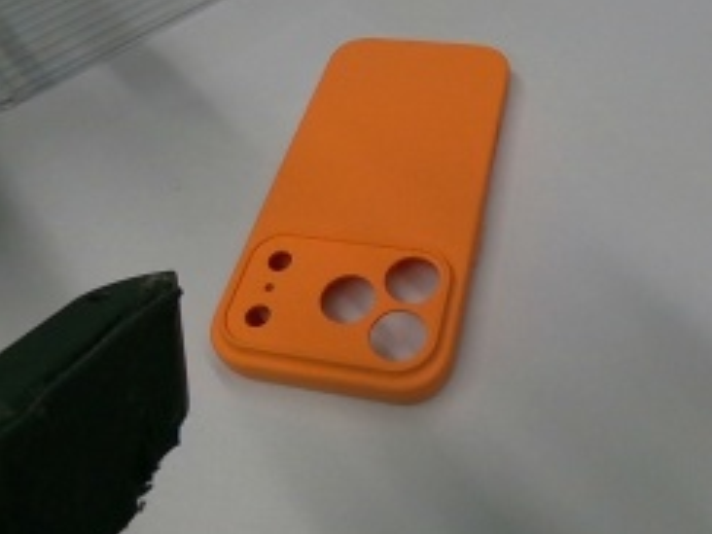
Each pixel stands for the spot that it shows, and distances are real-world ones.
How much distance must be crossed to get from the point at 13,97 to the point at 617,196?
0.264 meters

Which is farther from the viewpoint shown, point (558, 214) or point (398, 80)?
point (398, 80)

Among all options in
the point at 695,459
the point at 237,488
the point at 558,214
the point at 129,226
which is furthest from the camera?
the point at 129,226

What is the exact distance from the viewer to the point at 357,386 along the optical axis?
0.600 ft

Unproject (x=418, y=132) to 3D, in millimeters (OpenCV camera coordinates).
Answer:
(24, -50, 232)

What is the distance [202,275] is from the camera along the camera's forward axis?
22.8 centimetres

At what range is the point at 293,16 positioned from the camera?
1.004ft

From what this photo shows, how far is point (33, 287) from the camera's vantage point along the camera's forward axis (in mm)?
238

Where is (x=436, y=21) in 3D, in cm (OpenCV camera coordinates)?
(3.7, -11.3, 28.7)

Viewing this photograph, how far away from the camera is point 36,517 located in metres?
0.060

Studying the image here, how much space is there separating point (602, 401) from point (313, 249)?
0.100 meters

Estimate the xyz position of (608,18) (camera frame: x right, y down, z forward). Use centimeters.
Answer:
(11.3, -11.1, 26.9)

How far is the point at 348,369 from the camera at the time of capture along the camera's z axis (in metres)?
0.184

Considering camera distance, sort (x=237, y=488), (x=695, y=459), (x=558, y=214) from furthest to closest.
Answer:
(x=558, y=214)
(x=237, y=488)
(x=695, y=459)

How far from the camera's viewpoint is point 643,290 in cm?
19.3

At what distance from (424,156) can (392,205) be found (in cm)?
2.5

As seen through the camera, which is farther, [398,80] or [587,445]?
[398,80]

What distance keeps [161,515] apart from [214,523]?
0.051 ft

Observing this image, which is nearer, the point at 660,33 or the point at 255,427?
the point at 255,427

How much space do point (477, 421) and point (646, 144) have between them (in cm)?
12.5

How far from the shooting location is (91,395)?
6.6 centimetres

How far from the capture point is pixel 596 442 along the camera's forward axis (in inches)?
6.73

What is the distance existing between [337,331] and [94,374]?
0.410ft
